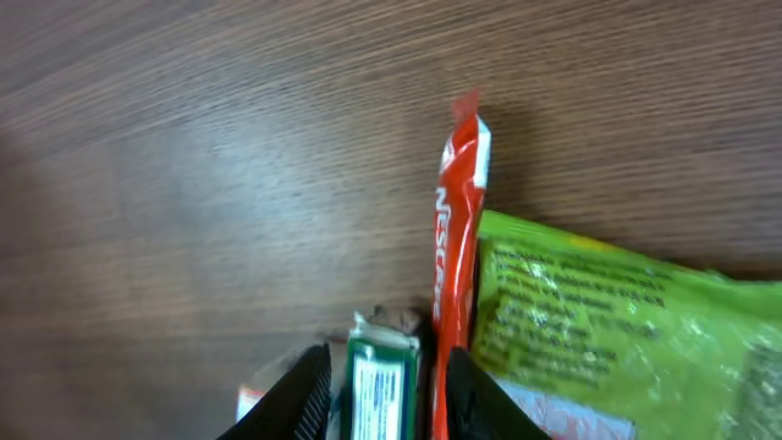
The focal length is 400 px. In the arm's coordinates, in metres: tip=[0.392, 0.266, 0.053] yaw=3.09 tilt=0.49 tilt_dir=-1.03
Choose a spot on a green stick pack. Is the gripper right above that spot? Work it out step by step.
Green stick pack: pixel (381, 366)
Where the gripper would land: (423, 316)
Error right in the image ≈ -0.010 m
Error up in the image ≈ -0.013 m
Image right, in the arm's axes = (cos(yaw), sin(yaw)) = (cos(3.09), sin(3.09)) = (-0.999, 0.052)
Image up, in the arm's axes = (-sin(yaw), cos(yaw)) = (-0.052, -0.999)
Move = error right × image right + error up × image up = -0.010 × (-0.999, 0.052) + (-0.013) × (-0.052, -0.999) = (0.011, 0.012) m
Goal = tip + move = (0.392, 0.266) + (0.011, 0.012) = (0.403, 0.278) m
Distance to move = √(0.011² + 0.012²) = 0.016 m
Lined up (within 0.02 m)? 0.016 < 0.02, so yes
